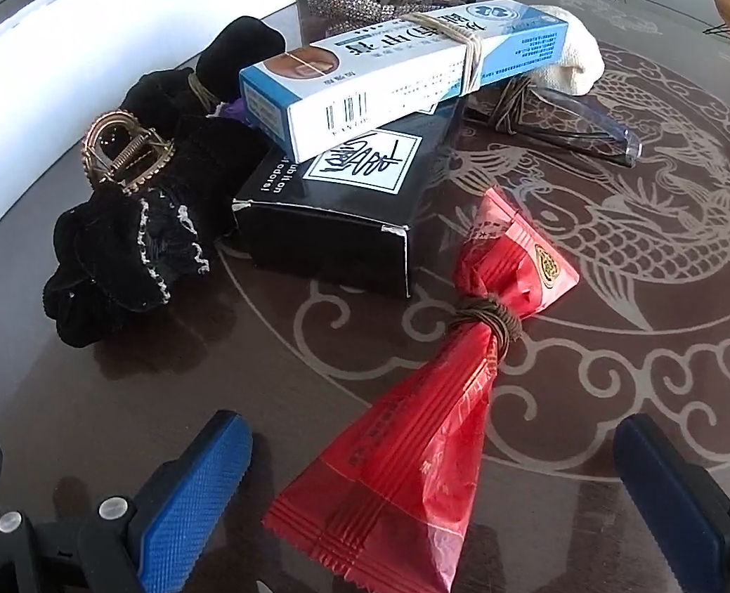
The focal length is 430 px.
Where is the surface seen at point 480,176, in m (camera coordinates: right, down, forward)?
(0.049, -0.052, 0.176)

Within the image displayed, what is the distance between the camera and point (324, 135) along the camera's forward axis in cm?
13.2

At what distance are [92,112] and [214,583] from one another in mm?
283

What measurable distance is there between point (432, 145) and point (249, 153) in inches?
2.68

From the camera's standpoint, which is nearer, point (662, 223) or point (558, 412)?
point (558, 412)

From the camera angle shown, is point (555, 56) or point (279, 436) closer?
point (279, 436)

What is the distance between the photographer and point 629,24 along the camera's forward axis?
307 mm

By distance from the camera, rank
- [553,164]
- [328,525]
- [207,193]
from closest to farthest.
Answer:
[328,525]
[207,193]
[553,164]

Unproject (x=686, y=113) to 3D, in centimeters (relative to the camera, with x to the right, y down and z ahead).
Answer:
(20.5, -12.1, 20.5)

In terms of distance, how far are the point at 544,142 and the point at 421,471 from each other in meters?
0.173

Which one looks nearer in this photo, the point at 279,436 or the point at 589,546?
the point at 589,546

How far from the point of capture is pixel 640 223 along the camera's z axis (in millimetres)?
154

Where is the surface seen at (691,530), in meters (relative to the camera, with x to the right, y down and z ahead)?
(0.061, 0.046, 0.056)

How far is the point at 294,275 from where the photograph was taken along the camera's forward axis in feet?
0.506

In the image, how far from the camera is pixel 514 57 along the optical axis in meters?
0.153

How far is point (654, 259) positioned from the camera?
14.3 cm

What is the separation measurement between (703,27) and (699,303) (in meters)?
2.807

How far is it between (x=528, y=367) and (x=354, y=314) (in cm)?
5.8

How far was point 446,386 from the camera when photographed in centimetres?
8.9

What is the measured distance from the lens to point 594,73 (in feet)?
0.658

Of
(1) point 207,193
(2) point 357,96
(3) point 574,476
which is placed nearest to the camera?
(3) point 574,476

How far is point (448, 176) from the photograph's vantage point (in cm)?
17.7

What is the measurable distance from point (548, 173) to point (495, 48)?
2.41 inches
